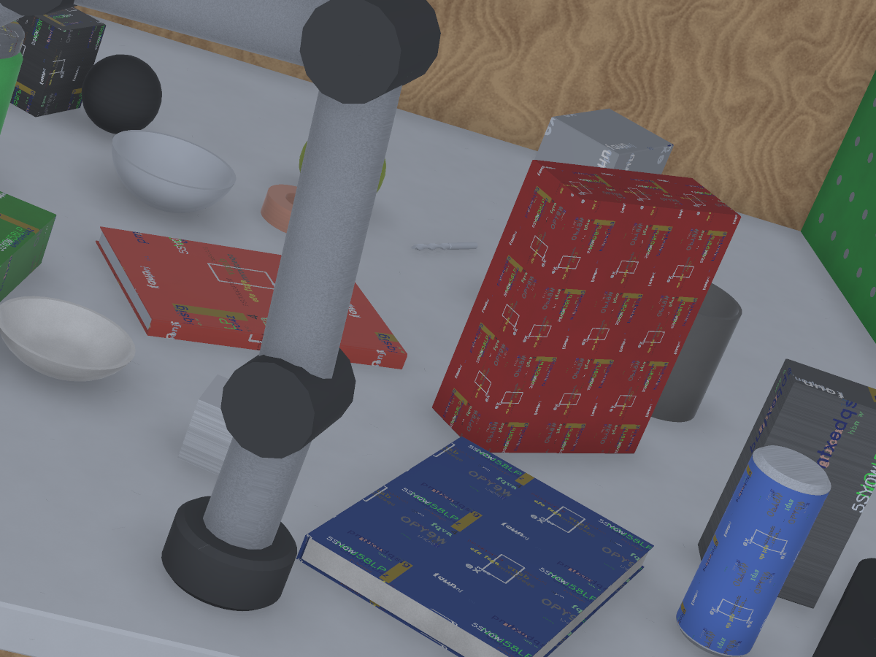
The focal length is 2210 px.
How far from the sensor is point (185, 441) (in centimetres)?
139.0

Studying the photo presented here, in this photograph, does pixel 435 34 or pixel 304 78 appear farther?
pixel 304 78

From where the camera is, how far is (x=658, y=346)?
1599mm

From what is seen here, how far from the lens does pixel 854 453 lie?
147.8 cm

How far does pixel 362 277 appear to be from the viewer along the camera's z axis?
1.77m

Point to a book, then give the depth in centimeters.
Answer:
(477, 555), 138.2 centimeters

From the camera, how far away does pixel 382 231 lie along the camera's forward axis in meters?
1.87

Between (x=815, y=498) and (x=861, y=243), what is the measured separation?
32.58 inches

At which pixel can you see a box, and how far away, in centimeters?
(584, 309), 153.7 centimeters

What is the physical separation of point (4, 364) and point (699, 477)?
1.764 feet

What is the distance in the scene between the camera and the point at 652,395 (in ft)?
5.33

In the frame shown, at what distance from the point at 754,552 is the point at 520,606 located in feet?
0.51

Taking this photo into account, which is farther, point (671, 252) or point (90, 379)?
point (671, 252)

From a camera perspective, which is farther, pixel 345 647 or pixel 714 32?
pixel 714 32

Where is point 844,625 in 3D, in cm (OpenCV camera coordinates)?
(27.6, 20.2, 149.9)

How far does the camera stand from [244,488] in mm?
1240

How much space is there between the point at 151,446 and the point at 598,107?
932 mm

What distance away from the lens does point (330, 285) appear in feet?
3.92

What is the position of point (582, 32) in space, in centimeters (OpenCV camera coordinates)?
(14.3, -29.2, 217.4)
